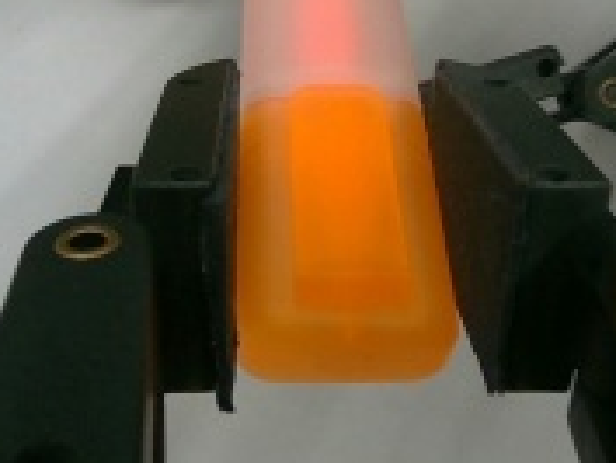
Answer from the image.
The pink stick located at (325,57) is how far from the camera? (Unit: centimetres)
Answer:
10.1 cm
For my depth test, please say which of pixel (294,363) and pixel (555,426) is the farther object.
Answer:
Pixel (555,426)
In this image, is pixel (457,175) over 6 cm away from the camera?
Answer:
Yes
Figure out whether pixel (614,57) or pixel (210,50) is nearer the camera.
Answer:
Pixel (614,57)
